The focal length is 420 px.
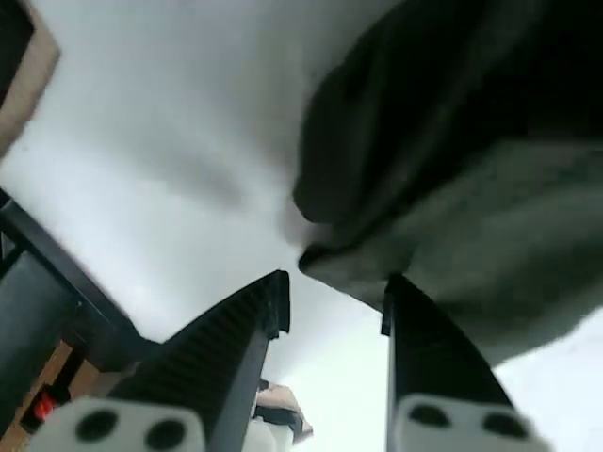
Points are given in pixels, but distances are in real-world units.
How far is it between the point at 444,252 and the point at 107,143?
9.9 centimetres

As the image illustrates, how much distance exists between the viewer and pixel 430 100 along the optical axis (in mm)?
98

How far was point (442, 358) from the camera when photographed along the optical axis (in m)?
0.091

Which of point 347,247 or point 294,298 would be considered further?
point 294,298

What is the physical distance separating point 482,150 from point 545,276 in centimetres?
3.9

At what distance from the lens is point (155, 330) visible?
0.186 metres

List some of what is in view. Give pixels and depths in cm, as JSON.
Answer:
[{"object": "dark shirt", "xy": [452, 188], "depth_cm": 10.6}]

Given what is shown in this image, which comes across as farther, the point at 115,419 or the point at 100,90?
the point at 100,90

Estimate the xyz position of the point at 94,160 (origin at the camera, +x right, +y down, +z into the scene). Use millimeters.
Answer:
(-63, -19, 124)

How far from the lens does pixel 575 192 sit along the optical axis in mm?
98

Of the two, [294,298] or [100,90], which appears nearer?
[100,90]

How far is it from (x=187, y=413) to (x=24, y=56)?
93 millimetres

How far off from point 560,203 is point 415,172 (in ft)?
0.112

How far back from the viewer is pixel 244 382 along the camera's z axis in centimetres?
9.8

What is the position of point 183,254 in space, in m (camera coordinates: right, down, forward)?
(-0.045, 0.010, 0.149)

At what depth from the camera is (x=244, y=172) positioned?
12.0 centimetres

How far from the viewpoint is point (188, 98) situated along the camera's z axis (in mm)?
107

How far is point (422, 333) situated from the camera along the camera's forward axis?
0.101m
